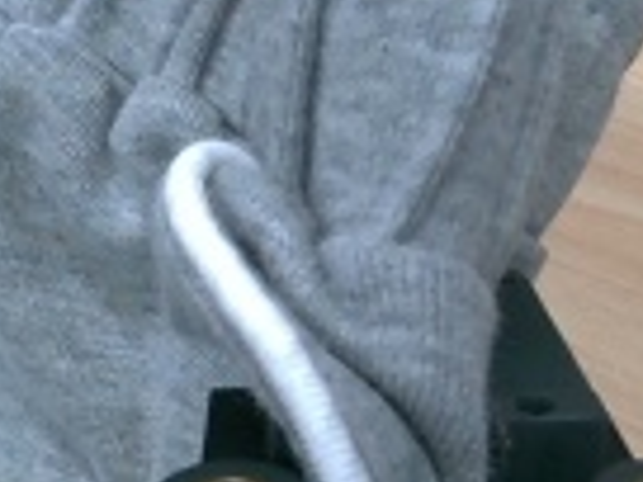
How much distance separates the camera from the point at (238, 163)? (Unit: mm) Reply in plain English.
Roughly 94 millimeters from the viewpoint.
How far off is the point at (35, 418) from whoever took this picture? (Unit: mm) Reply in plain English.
I'd estimate 115 millimeters.
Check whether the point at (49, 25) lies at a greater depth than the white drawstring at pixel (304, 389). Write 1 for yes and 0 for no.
1
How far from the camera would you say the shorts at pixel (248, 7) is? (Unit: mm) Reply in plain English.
I'd estimate 103 millimeters.
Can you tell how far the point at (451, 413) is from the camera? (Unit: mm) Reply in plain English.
Roughly 81 millimeters from the viewpoint.
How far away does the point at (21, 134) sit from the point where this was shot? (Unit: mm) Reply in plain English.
The depth is 109 millimeters.
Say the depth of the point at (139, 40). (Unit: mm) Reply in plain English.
109 millimeters, roughly.
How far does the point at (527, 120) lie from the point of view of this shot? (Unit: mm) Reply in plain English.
94 millimeters or so.
